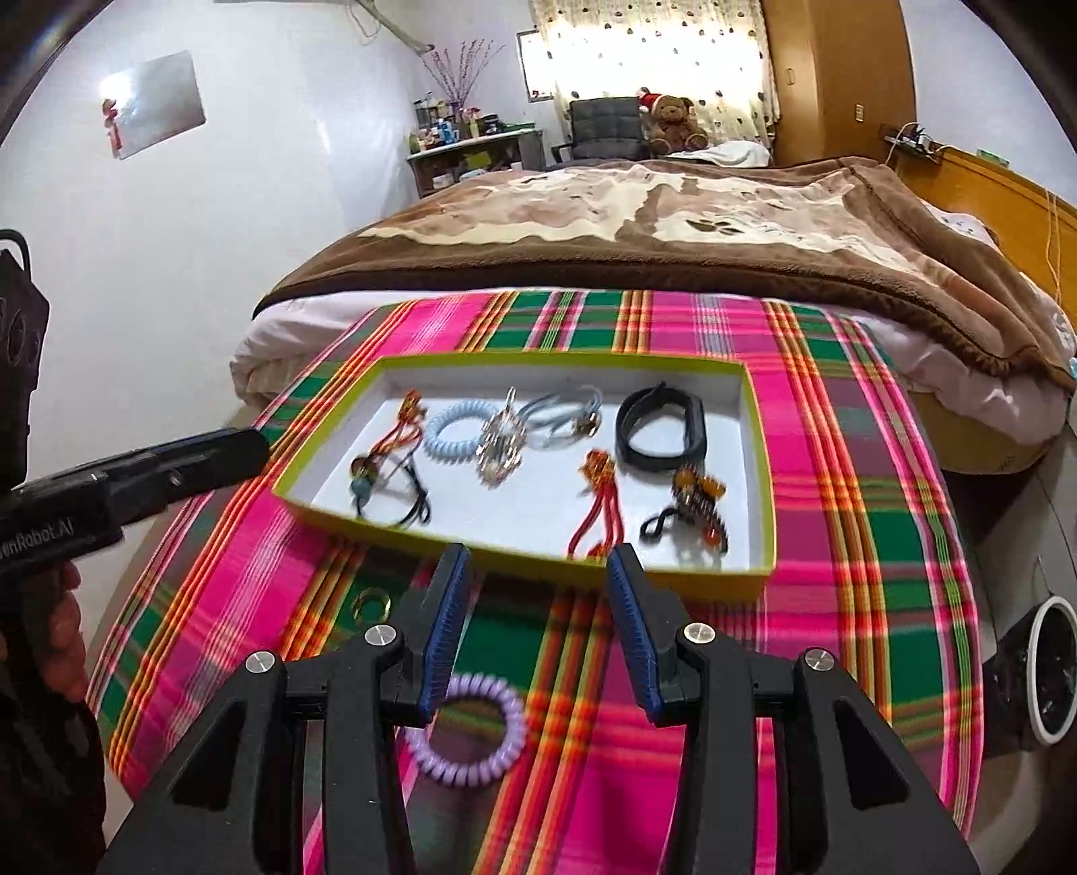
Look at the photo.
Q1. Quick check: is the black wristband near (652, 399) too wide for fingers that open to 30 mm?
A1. Yes.

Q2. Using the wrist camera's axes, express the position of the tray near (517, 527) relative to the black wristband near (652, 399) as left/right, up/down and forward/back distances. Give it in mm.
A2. 83 mm left / 73 mm down / 37 mm back.

